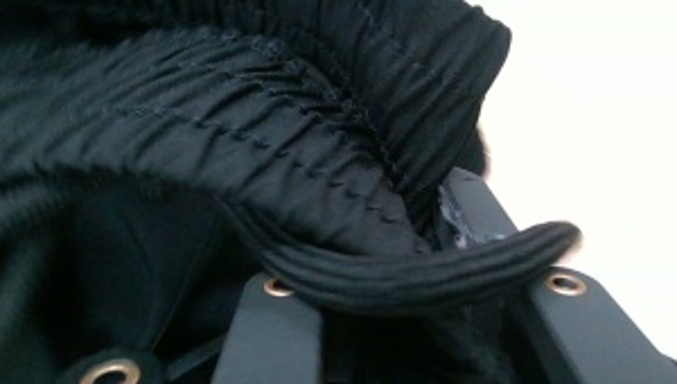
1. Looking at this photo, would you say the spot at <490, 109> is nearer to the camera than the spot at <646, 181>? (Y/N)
N
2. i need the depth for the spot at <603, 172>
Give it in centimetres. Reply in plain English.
I'd estimate 18.7 centimeters.
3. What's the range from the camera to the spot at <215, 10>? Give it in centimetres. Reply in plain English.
Estimated at 16.2 centimeters.
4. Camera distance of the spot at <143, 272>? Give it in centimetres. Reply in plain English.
13.3 centimeters or so.
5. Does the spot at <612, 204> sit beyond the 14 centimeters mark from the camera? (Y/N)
Y
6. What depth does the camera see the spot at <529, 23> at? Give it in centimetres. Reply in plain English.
Estimated at 22.9 centimeters.
